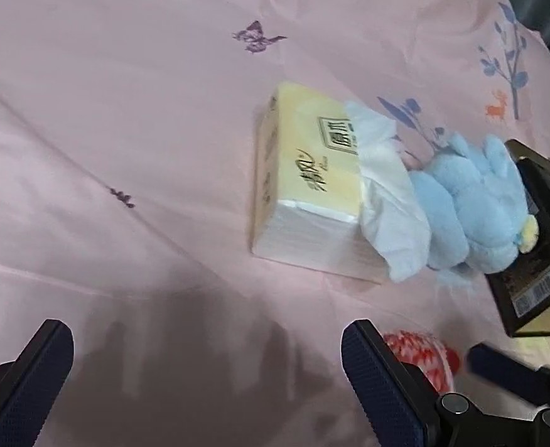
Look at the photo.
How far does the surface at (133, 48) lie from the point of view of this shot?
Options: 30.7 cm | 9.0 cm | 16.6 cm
30.7 cm
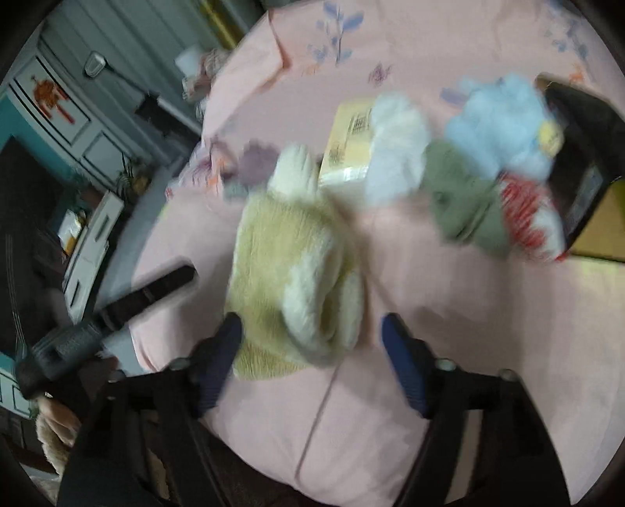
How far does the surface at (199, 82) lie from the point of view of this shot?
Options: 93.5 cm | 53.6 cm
53.6 cm
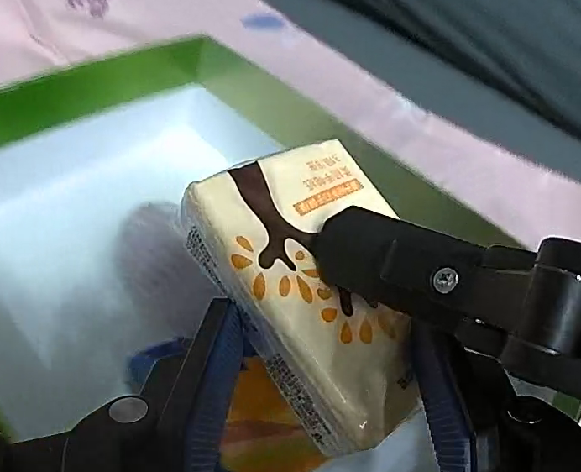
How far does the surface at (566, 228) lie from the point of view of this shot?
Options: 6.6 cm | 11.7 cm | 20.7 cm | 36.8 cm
36.8 cm
